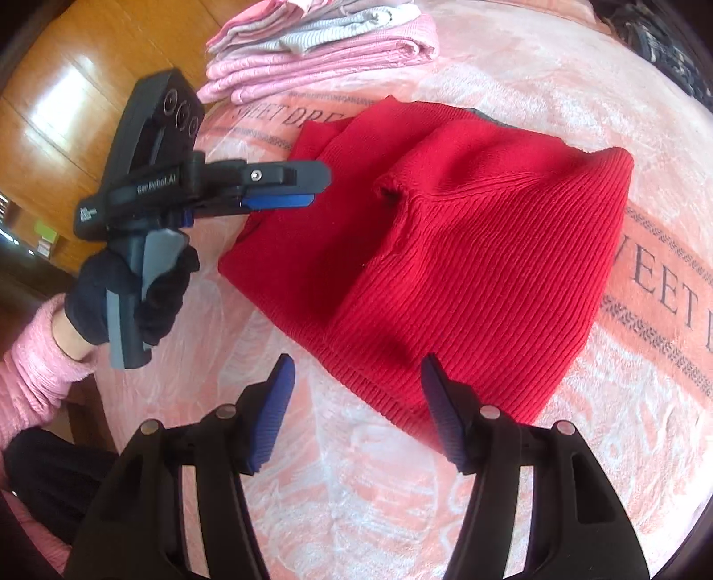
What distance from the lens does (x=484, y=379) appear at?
0.395 feet

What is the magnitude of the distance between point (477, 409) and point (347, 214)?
0.591 feet

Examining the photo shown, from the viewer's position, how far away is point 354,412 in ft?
0.567

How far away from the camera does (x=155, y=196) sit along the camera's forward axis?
0.097 m

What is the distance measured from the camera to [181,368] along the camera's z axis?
239mm

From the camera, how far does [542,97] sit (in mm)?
220

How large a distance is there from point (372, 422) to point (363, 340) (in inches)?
2.46

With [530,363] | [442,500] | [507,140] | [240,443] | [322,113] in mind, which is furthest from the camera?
[322,113]

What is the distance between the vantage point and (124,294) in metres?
0.133

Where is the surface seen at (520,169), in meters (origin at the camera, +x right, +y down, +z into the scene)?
(0.113, -0.085, 0.151)

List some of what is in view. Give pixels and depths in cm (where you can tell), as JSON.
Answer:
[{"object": "sweater", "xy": [468, 250], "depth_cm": 13.9}, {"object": "pink fuzzy sleeve", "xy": [31, 357]}]

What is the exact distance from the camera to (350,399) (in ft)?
0.582

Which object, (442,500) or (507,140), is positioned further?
(507,140)

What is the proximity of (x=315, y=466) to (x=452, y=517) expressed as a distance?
10.3 centimetres

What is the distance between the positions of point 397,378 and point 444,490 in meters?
0.087

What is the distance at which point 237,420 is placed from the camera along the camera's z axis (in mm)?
72

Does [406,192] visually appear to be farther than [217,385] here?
No

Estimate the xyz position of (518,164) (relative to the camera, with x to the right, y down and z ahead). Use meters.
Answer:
(0.113, -0.090, 0.154)
